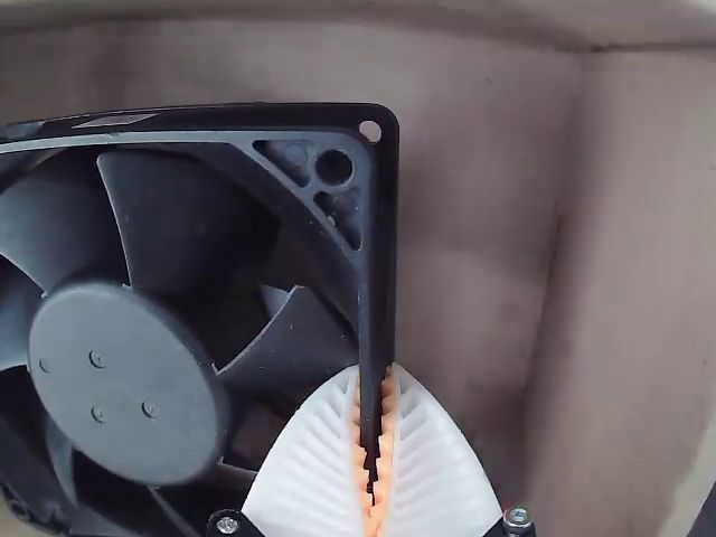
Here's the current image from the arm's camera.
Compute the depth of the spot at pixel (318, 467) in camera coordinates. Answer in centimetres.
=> About 11.4 cm
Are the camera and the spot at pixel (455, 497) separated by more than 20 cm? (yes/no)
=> No
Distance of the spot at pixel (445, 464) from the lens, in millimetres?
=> About 116 mm
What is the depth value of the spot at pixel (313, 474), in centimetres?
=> About 11.2 cm
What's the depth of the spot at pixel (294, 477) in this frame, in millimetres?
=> About 112 mm
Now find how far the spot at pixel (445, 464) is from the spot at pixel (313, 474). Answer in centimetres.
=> About 2.6 cm
